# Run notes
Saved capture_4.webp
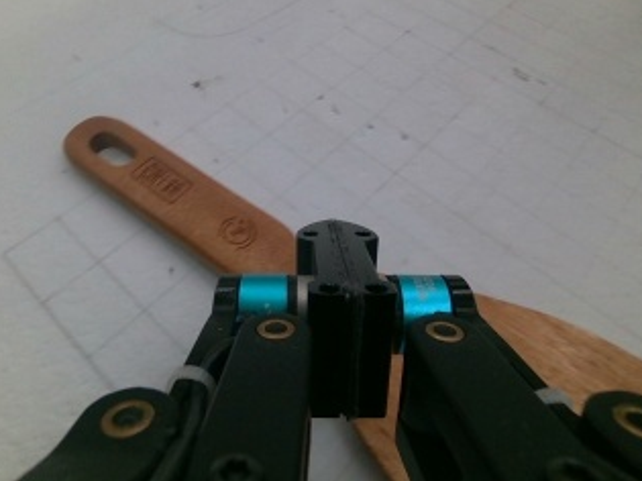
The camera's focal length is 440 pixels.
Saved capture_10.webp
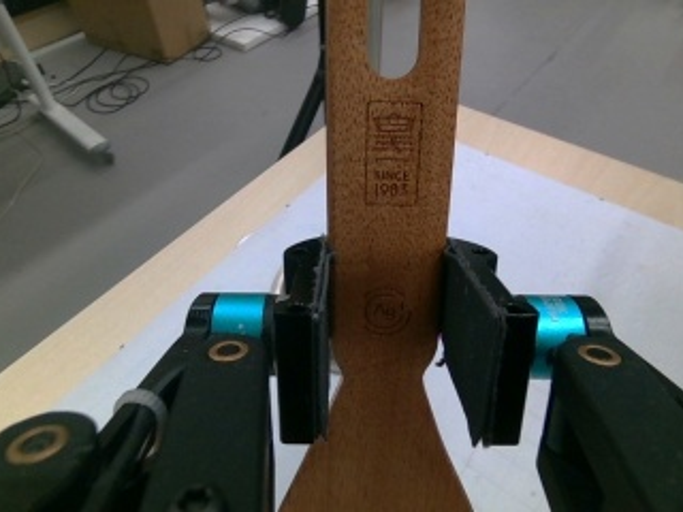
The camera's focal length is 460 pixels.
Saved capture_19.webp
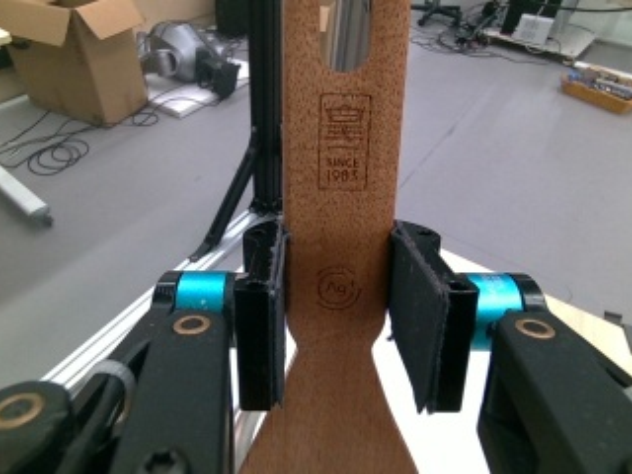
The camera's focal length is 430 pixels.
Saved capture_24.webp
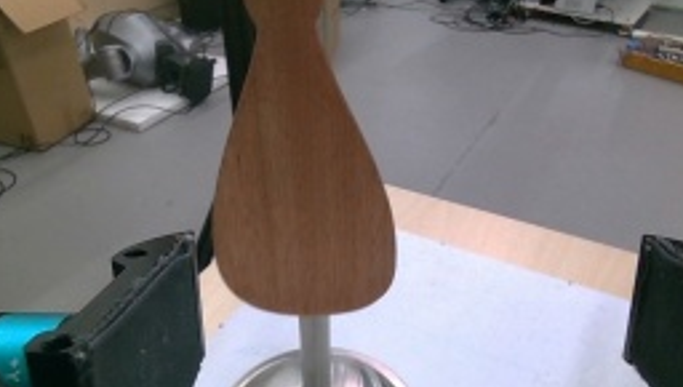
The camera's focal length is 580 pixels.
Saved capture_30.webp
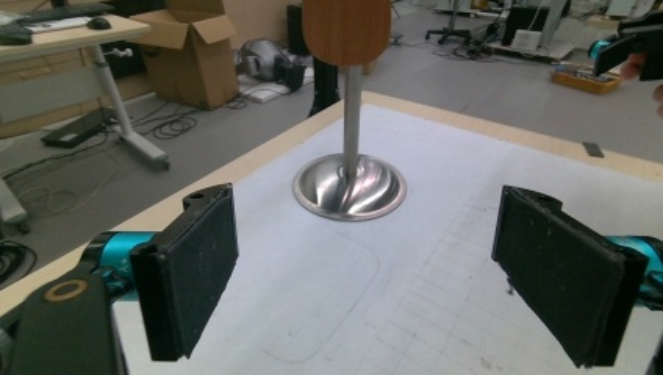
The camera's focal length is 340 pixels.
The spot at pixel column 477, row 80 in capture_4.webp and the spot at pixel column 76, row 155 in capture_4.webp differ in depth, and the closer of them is the spot at pixel column 76, row 155 in capture_4.webp.
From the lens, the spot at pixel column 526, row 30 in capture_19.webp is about 292.3 cm away.
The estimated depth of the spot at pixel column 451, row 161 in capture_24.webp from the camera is 199.3 cm.
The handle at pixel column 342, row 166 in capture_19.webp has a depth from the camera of 9.0 cm.
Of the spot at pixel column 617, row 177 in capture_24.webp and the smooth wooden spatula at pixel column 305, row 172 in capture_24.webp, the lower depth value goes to the smooth wooden spatula at pixel column 305, row 172 in capture_24.webp.
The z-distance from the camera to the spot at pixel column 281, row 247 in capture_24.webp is 22.2 cm.
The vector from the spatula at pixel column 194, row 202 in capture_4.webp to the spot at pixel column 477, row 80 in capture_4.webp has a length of 14.1 cm.
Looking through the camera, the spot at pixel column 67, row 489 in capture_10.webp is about 4.9 cm away.
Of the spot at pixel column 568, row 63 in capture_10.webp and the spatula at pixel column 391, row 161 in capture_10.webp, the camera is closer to the spatula at pixel column 391, row 161 in capture_10.webp.
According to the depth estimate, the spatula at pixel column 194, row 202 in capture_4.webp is 14.5 cm from the camera.
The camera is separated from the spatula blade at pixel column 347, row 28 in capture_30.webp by 29.0 cm.
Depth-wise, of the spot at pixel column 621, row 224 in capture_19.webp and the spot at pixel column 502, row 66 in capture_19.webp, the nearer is the spot at pixel column 621, row 224 in capture_19.webp.
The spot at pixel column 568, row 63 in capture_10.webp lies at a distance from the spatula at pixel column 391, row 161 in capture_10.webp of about 221.3 cm.
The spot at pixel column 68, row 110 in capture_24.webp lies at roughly 212.0 cm from the camera.
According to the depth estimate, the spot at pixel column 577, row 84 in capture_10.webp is 181.8 cm from the camera.
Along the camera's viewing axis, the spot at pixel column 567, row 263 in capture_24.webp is 57.6 cm out.
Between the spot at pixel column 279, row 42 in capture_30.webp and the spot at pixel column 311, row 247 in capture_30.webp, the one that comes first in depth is the spot at pixel column 311, row 247 in capture_30.webp.
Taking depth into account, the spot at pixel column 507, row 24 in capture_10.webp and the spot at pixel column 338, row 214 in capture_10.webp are 248.3 cm apart.
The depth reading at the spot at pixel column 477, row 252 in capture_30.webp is 35.5 cm.
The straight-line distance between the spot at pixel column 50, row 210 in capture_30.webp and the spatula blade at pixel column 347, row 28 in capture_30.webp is 162.6 cm.
